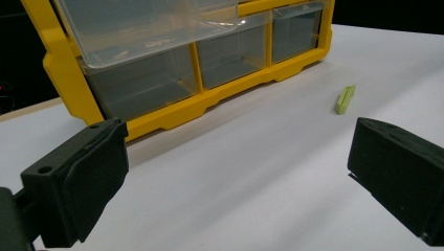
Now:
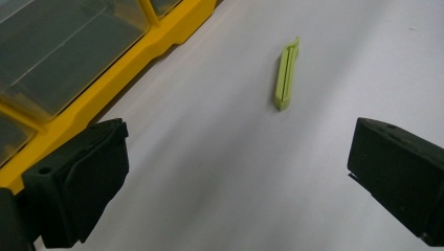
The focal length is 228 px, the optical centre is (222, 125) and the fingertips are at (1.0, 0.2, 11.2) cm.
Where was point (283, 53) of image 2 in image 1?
[343, 90]
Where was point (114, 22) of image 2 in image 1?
[242, 63]
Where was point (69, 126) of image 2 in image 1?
[213, 95]
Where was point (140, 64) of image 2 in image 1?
[254, 82]
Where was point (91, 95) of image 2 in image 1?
[227, 86]
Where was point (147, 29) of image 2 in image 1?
[262, 67]
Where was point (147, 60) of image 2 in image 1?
[258, 81]
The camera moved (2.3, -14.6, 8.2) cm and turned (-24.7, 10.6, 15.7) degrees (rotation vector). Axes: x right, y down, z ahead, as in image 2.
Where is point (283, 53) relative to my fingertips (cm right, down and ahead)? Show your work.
Match in image 1: (343, 90)
Lens distortion: small
Without the rotation = (343, 90) rotated by (24.7, -10.6, -15.7) degrees = (282, -49)
Parallax in y = -49 - 53 = -102 px
Pixels from centre = -49 - 125 = -174 px
Depth = (focal length * move down - pixels from centre * move ahead) / parallax = (228 * (-14.6) - (-174) * 8.2) / (-102) = (-3328.8 - (-1426.8)) / (-102) = -1902 / (-102) = 18.6 cm
Right of the camera = (x - centre x) * depth / focal length = (283 - 222) * 18.6 / 228 = 5.0 cm
Down from the camera = (y - centre y) * depth / focal length = (53 - 125) * 18.6 / 228 = -5.9 cm
From the fingertips = (right, down, depth) - fingertips = (5.0, -5.9, 18.6) - (1.0, 0.2, 11.2) = (4.0, -6.1, 7.4) cm
Between the fingers? no
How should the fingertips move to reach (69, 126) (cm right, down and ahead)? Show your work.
Match in image 1: (213, 95)
Lens distortion: small
Without the rotation = (213, 95) rotated by (24.7, -10.6, -15.7) degrees = (140, -9)
Parallax in y = -9 - 126 = -135 px
Pixels from centre = -9 - 125 = -134 px
Depth = (focal length * move down - pixels from centre * move ahead) / parallax = (228 * (-14.6) - (-134) * 8.2) / (-135) = (-3328.8 - (-1098.8)) / (-135) = -2230 / (-135) = 16.5 cm
Right of the camera = (x - centre x) * depth / focal length = (69 - 222) * 16.5 / 228 = -11.1 cm
Down from the camera = (y - centre y) * depth / focal length = (126 - 125) * 16.5 / 228 = 0.1 cm
From the fingertips = (right, down, depth) - fingertips = (-11.1, 0.1, 16.5) - (1.0, 0.2, 11.2) = (-12.1, -0.1, 5.3) cm
Between the fingers? no
